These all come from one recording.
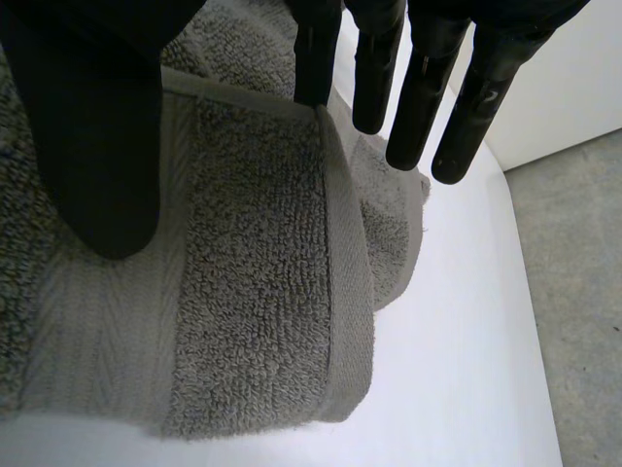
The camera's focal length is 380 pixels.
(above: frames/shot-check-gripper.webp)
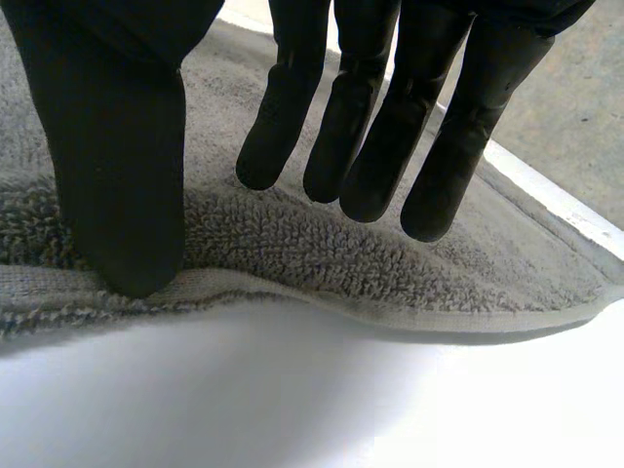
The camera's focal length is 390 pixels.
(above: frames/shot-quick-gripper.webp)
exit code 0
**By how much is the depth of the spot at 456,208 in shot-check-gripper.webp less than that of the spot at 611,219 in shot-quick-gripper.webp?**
3.8 inches

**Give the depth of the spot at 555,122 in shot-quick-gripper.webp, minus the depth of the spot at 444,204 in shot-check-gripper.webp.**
7.6 inches

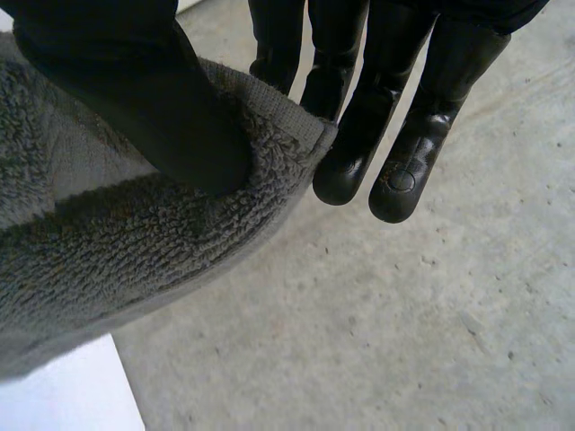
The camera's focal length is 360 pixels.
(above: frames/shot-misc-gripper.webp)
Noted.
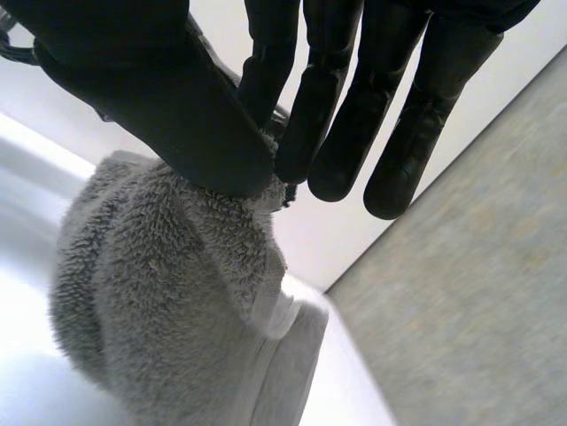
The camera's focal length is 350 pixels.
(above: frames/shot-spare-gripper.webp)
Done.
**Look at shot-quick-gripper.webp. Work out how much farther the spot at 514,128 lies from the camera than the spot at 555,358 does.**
about 20.1 inches

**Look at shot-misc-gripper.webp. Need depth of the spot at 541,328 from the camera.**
about 22.2 inches

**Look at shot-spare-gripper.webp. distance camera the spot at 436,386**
about 25.6 inches

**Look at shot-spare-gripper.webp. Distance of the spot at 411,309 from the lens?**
about 30.4 inches

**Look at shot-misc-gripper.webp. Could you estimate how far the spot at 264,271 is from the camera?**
about 25.5 inches

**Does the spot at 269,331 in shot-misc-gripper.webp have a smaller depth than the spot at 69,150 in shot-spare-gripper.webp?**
yes

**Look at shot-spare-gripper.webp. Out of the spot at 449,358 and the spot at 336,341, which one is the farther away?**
the spot at 336,341

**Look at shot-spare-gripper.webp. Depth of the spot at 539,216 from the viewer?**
about 26.2 inches

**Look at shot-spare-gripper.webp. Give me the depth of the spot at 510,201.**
about 28.5 inches

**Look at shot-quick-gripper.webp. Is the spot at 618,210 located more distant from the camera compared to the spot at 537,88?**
no

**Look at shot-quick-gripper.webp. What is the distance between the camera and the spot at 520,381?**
about 5.9 inches

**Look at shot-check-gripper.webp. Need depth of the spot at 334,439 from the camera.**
about 7.3 inches

